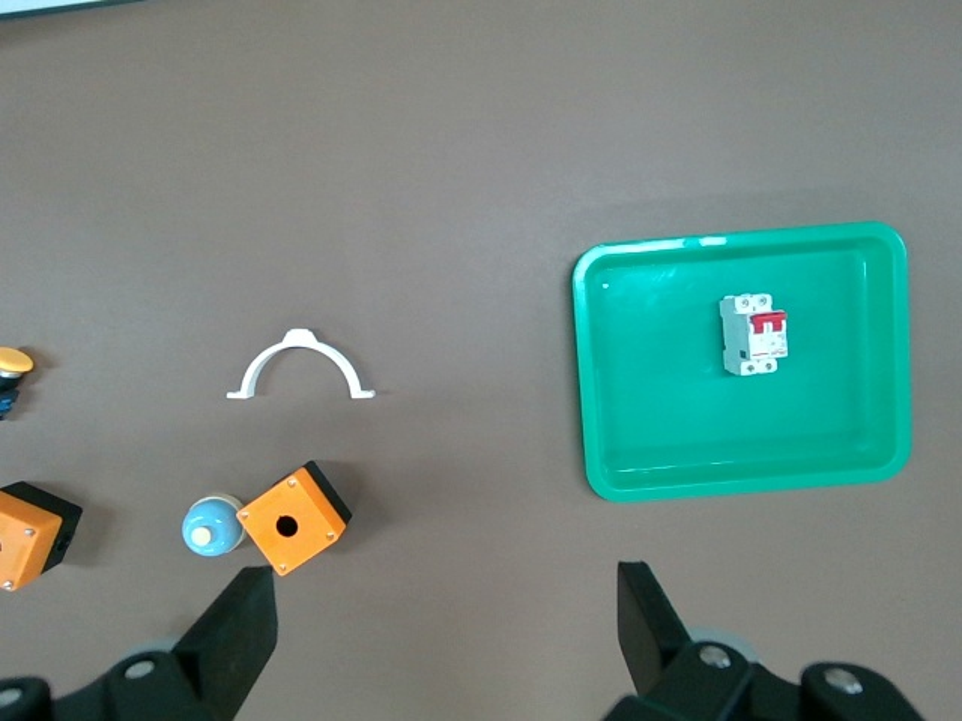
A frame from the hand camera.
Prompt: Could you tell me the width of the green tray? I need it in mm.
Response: 336 mm

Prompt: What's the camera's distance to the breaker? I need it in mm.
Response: 541 mm

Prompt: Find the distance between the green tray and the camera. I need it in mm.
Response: 615 mm

